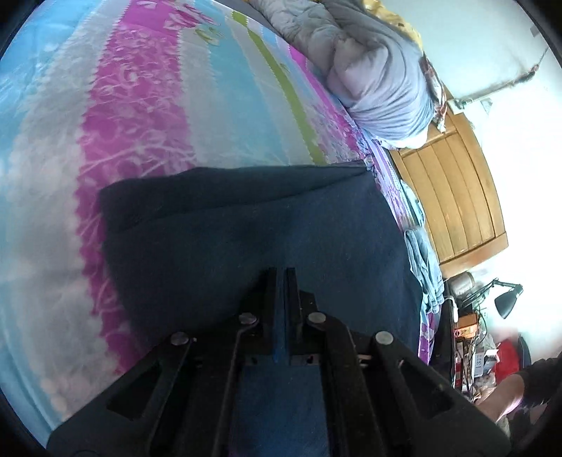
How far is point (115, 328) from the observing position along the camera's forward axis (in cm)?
6.5

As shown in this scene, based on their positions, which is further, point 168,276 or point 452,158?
point 452,158

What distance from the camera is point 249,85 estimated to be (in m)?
0.218

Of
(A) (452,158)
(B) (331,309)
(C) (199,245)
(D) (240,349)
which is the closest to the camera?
(D) (240,349)

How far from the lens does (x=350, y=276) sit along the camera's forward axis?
173 millimetres

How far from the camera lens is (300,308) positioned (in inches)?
3.38

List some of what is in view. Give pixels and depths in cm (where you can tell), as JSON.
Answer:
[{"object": "black lamp", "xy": [505, 298]}, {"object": "dark navy pants", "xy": [246, 224], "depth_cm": 11.7}, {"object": "grey rolled quilt", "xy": [372, 80], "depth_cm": 41.9}, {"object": "striped floral bedsheet", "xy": [133, 116], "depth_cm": 9.7}, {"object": "wooden headboard", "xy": [463, 190]}]

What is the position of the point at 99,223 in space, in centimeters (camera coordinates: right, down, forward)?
(-7.9, -0.1, 7.4)

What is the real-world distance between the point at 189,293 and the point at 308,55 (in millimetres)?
744

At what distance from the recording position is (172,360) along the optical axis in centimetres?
5.1

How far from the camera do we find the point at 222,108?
166mm

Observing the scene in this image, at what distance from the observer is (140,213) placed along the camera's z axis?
0.260 ft

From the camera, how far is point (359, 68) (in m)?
0.402

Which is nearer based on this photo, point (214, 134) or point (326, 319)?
point (326, 319)

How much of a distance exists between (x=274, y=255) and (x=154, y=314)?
7.4 cm

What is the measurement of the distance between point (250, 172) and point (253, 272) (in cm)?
5.8

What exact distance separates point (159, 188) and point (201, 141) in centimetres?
6.3

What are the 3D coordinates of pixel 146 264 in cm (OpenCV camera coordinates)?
(-5.3, 1.6, 7.6)
